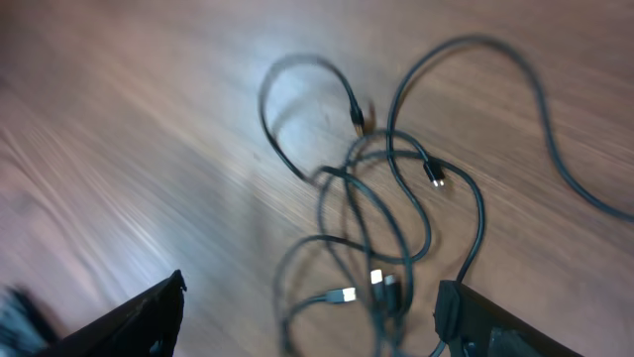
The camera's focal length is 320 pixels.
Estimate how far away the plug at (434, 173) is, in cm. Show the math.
Real span ≈ 2.8 cm
Endpoints: (429, 161), (441, 186)
Span in pixels = √((441 − 429)² + (186 − 161)²) = 28 px
Distance = focal length × real span ÷ span in pixels = 320 × 2.8 ÷ 28 = 32.0 cm
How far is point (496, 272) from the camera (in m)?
0.300
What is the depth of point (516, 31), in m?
0.320
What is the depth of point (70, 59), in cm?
54.8
